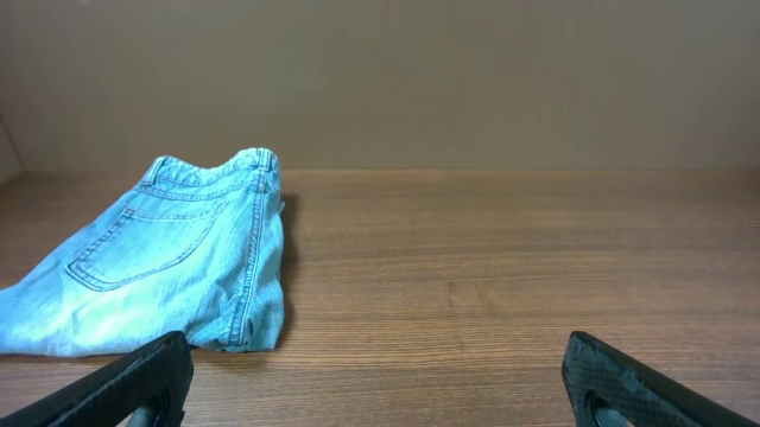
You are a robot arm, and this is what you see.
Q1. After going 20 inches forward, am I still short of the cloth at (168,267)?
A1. no

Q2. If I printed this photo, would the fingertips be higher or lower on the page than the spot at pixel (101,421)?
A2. higher

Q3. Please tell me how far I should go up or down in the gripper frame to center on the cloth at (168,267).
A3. down: 4.8 inches

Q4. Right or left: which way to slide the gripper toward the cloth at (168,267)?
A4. left

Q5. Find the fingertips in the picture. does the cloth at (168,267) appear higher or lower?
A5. higher

